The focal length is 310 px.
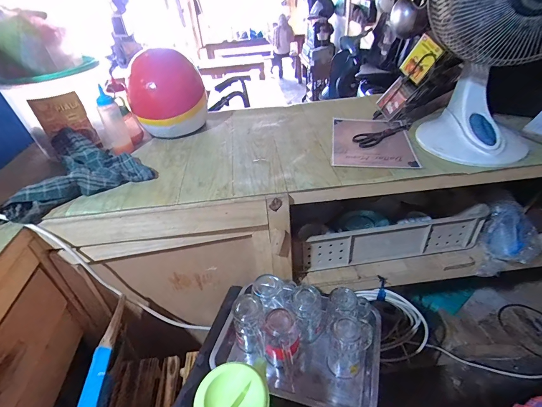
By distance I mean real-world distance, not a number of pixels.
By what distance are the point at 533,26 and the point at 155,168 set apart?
89.3 centimetres

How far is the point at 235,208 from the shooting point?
0.706 m

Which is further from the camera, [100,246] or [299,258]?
[299,258]

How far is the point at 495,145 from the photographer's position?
75.9cm

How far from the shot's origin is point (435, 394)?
1344 mm

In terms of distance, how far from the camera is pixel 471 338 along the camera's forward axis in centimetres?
129.2

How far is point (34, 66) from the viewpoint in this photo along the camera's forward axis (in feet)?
2.456

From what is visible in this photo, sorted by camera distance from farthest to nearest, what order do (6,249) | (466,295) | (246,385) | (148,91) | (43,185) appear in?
(466,295) > (148,91) > (43,185) > (6,249) > (246,385)

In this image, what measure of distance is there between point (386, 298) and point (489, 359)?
751 mm

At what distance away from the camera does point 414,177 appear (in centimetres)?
72.3

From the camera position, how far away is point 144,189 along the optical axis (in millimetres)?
752

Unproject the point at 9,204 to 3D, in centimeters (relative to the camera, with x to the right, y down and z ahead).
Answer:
(-58.7, 0.3, 68.9)

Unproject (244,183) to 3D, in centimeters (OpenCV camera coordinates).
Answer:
(-6.4, -4.9, 73.9)

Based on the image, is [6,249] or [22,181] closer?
[6,249]

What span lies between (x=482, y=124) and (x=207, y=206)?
736mm

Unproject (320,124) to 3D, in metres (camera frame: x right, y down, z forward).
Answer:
(0.159, -0.255, 0.987)

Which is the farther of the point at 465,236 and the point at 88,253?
the point at 465,236

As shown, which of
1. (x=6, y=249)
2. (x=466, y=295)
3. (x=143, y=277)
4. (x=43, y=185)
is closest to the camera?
(x=6, y=249)

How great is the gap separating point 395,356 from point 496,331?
1.807 ft

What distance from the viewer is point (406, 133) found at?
2.984 feet

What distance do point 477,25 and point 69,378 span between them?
129.7cm

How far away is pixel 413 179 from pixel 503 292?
3.695 ft

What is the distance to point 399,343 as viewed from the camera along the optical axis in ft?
3.557
